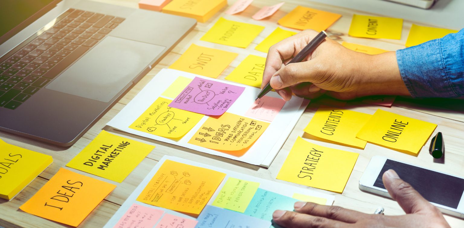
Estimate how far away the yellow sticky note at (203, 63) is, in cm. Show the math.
Edge pixels: (169, 68), (237, 54)
True span ≈ 10.2 cm
Span in the image = √((237 − 169)² + (68 − 54)²) = 69 px
Focal length ≈ 880 px
Depth = focal length × true span ÷ span in the image = 880 × 10.2 ÷ 69 = 130.1 cm
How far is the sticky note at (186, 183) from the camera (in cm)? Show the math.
Edge pixels: (136, 199), (225, 174)
True span ≈ 11.4 cm
Span in the image = √((225 − 136)² + (199 − 174)²) = 92 px
Depth = focal length × true span ÷ span in the image = 880 × 11.4 ÷ 92 = 109.0 cm
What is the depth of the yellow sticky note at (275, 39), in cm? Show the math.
Edge pixels: (254, 48), (296, 32)
True span ≈ 6.8 cm
Span in the image = √((296 − 254)² + (48 − 32)²) = 45 px
Depth = focal length × true span ÷ span in the image = 880 × 6.8 ÷ 45 = 133.0 cm
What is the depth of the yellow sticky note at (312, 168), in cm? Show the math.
Edge pixels: (286, 157), (350, 175)
True span ≈ 8.2 cm
Span in the image = √((350 − 286)² + (175 − 157)²) = 66 px
Depth = focal length × true span ÷ span in the image = 880 × 8.2 ÷ 66 = 109.3 cm
